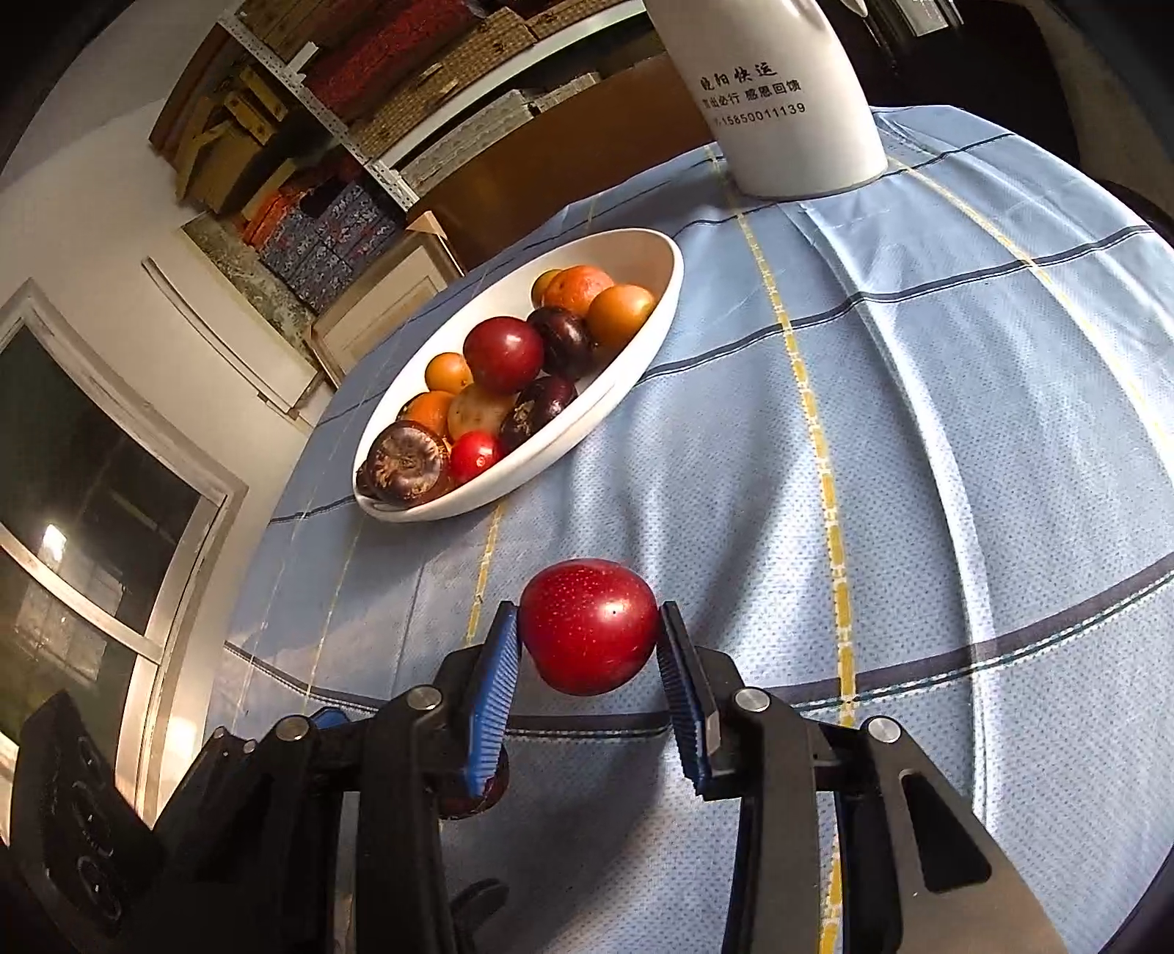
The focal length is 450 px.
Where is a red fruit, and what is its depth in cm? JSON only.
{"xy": [588, 617], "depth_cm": 11.0}
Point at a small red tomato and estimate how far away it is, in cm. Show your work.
Location: (475, 452)
Opposite edges: (450, 468), (496, 438)
Apparent span = √((496 - 450)² + (468 - 438)²) = 55 px
True span ≈ 2.7 cm
Depth = focal length × true span / apparent span = 450 × 2.7 / 55 = 22.1 cm
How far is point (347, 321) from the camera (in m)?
1.206
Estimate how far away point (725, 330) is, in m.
0.219
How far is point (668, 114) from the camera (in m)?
0.751
